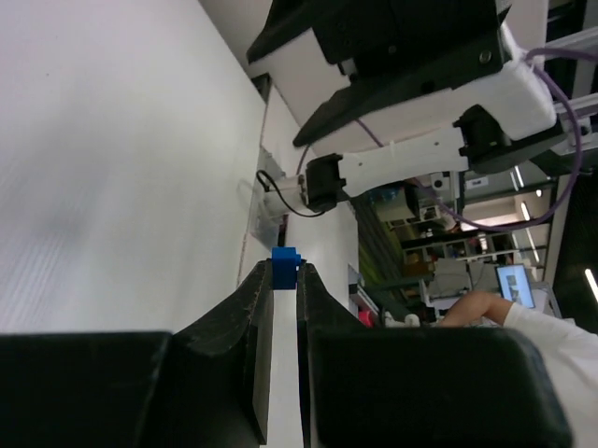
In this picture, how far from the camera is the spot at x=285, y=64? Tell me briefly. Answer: I'd estimate 79.7 cm.
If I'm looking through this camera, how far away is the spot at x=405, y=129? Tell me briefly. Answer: About 89.4 cm from the camera.
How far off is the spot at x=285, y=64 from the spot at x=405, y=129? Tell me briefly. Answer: 32.5 cm
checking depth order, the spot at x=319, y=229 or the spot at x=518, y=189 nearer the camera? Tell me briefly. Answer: I'd say the spot at x=319, y=229.
